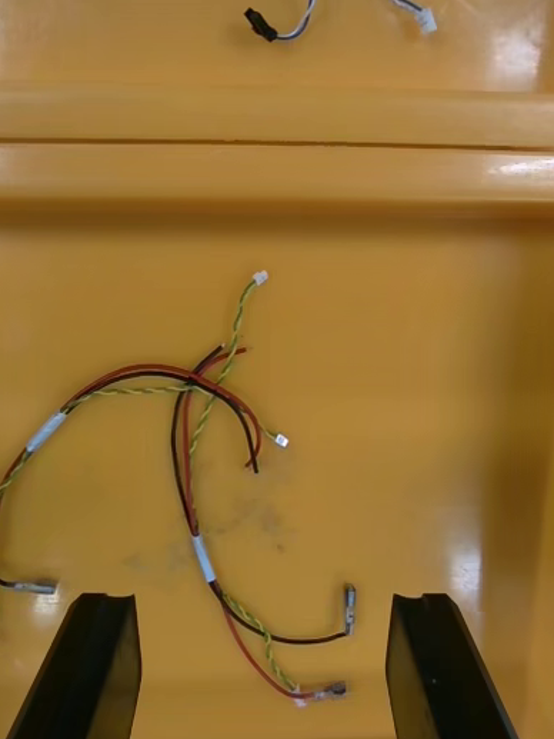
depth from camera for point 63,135 15.2 centimetres
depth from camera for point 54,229 21.8 centimetres
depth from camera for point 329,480 25.8 centimetres
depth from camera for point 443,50 21.1 centimetres
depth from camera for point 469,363 24.8 centimetres
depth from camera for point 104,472 24.8 centimetres
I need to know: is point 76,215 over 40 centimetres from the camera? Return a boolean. false
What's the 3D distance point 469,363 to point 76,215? 17.6 centimetres
